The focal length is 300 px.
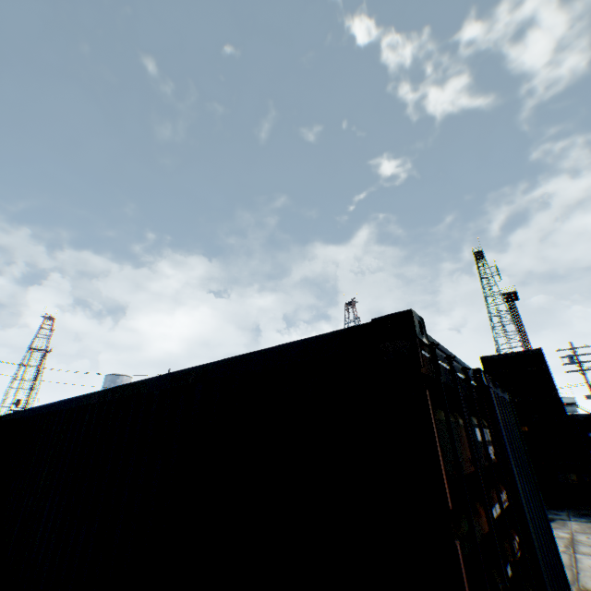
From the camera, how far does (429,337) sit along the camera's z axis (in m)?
2.42

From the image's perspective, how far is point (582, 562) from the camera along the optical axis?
5.84 metres

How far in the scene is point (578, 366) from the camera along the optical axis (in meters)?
25.8

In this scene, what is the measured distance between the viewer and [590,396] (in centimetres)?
3847

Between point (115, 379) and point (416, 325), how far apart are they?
5805 centimetres

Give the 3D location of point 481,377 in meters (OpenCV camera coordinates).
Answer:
(2.22, 0.98, 3.53)

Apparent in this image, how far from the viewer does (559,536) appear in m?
7.35

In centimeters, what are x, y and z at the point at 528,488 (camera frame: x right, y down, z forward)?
(317, 263, 401)

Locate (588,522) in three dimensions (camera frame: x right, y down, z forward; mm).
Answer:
(8496, 6569, 8562)

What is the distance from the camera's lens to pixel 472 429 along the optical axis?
8.55ft

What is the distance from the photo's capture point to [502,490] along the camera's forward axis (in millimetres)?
2916

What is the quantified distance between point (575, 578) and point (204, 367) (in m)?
7.53

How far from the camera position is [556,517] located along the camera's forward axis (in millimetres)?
9094

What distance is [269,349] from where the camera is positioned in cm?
266

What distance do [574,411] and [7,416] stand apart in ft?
188

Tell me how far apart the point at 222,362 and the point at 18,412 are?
8146 millimetres
